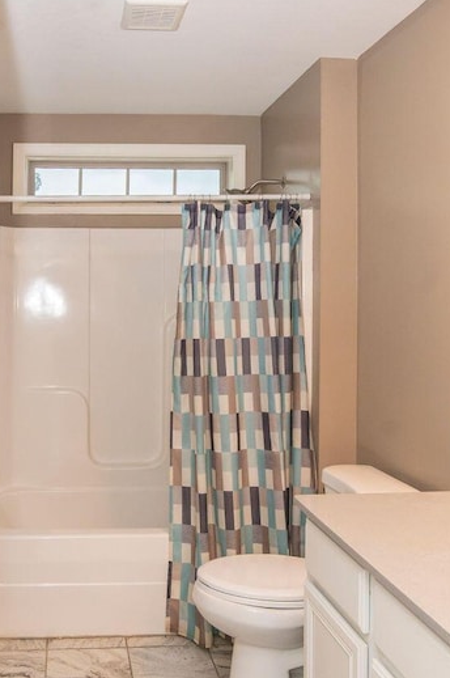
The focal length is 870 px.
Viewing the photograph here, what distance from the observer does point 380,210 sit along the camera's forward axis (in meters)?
3.18

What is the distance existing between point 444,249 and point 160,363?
2176mm

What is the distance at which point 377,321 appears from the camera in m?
3.20

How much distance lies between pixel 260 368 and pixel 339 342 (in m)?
0.35

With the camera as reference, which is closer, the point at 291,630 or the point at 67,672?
the point at 291,630

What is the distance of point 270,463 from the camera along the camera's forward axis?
11.7 feet

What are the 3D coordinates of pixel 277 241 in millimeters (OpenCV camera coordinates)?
(221, -403, 3608)

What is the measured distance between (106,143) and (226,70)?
39.6 inches

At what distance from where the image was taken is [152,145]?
4465 millimetres

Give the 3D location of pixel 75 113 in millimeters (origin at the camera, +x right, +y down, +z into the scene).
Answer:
(-750, -1134, 4438)

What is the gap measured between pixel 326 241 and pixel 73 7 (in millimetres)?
1259

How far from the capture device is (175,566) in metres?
3.57

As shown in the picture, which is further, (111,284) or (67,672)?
(111,284)

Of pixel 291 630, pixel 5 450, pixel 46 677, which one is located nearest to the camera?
pixel 291 630

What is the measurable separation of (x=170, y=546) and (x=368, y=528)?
1.73 meters

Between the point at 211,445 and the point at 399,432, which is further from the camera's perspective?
the point at 211,445

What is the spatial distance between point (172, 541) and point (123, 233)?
167cm

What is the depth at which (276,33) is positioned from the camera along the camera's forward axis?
3167 mm

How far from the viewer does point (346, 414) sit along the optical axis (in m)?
3.47

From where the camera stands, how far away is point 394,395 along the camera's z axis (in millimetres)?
3045

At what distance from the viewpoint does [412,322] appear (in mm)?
2879

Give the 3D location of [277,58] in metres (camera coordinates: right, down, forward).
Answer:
(0.21, -1.12, 3.48)

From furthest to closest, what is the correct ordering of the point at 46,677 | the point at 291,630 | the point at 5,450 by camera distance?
the point at 5,450 > the point at 46,677 > the point at 291,630
